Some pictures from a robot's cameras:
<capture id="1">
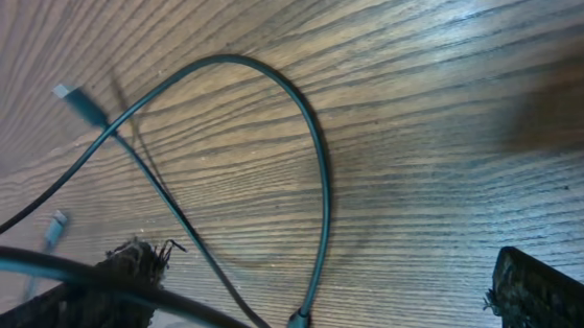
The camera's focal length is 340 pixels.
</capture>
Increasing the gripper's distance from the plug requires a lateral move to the right.
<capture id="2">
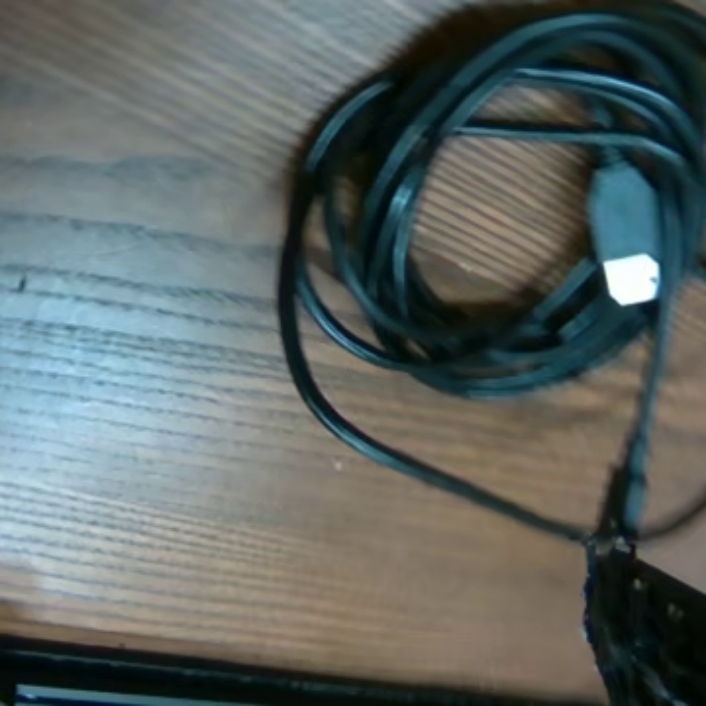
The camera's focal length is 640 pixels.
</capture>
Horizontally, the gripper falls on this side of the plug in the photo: left
